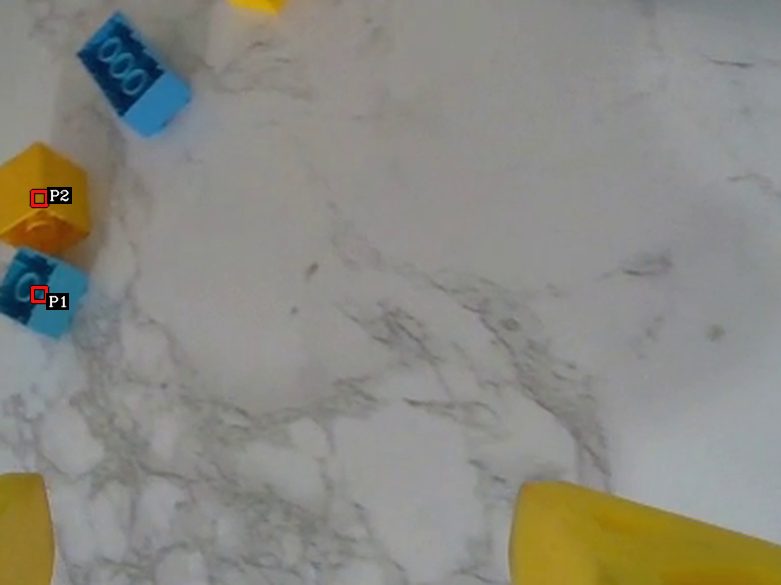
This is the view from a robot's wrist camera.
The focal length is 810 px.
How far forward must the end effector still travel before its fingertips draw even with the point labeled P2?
About 25.2 cm
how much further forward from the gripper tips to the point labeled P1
About 22.6 cm
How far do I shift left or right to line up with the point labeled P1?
10.4 cm to the left
